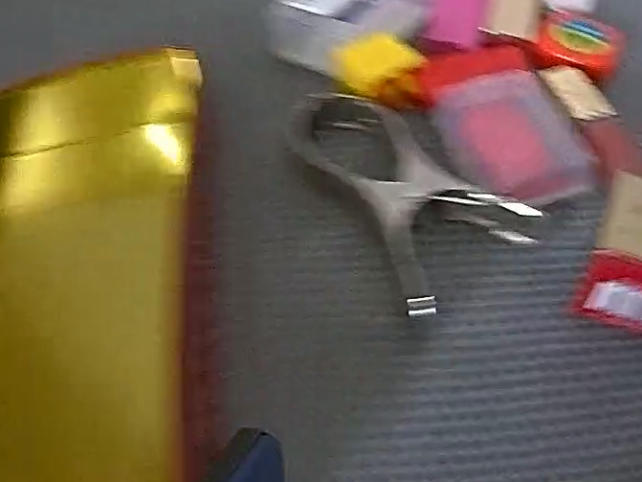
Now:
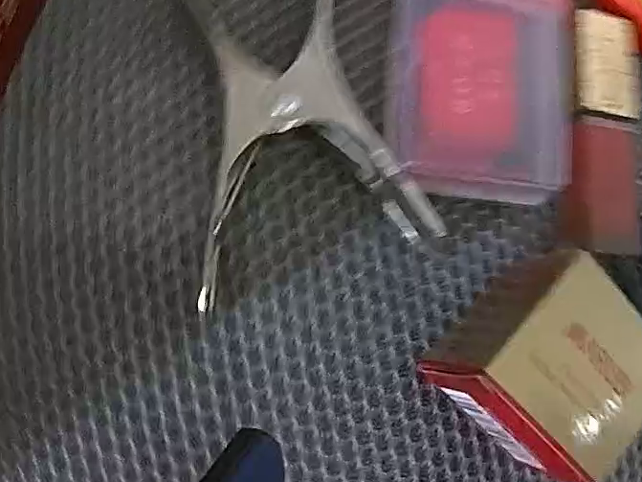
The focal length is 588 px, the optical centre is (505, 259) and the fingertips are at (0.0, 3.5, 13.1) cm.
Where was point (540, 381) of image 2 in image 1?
[637, 241]
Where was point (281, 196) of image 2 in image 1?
[437, 257]
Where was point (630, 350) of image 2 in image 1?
out of view
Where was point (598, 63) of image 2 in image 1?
[572, 94]
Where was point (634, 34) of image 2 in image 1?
[583, 71]
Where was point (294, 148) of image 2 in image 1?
[429, 224]
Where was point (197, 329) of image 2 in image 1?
[430, 349]
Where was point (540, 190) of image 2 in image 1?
[583, 178]
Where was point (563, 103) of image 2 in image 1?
[564, 124]
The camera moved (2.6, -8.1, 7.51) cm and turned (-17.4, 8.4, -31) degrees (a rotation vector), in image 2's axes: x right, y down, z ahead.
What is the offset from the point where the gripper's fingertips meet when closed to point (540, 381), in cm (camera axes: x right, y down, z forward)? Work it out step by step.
Match in image 1: (637, 241)
Lens distortion: small
Corrected for the turn = (637, 241) rotated by (17.4, -8.4, 31) degrees = (594, 117)
Shift in y = 117 - 381 = -264 px
Pixels from centre = 117 - 259 = -142 px
Depth = (focal length * move down - pixels from centre * move ahead) / shift = (588 * (-8.1) - (-142) * 7.51) / (-264) = (-4762.8 - (-1066.42)) / (-264) = -3696.38 / (-264) = 14.0 cm
Right of the camera = (x - centre x) * depth / focal length = (540 - 505) * 14.0 / 588 = 0.8 cm
Down from the camera = (y - centre y) * depth / focal length = (381 - 259) * 14.0 / 588 = 2.9 cm
Offset = (right, down, depth) - fingertips = (0.8, 2.9, 14.0) - (0.0, 3.5, 13.1) = (0.8, -0.6, 0.9) cm
Would the fingertips close on that exact spot? maybe
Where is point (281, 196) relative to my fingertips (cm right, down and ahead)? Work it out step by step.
Match in image 1: (437, 257)
Lens distortion: large, but it mostly cancels out here
Corrected for the turn = (437, 257) rotated by (17.4, -8.4, 31) degrees = (407, 16)
Shift in y = 16 - 196 = -180 px
Pixels from centre = 16 - 259 = -243 px
Depth = (focal length * move down - pixels from centre * move ahead) / shift = (588 * (-8.1) - (-243) * 7.51) / (-180) = (-4762.8 - (-1824.93)) / (-180) = -2937.87 / (-180) = 16.3 cm
Right of the camera: about -6.6 cm
Down from the camera: about -1.8 cm
Offset = (right, down, depth) - fingertips = (-6.6, -1.8, 16.3) - (0.0, 3.5, 13.1) = (-6.6, -5.3, 3.2) cm
Would the fingertips close on that exact spot? no
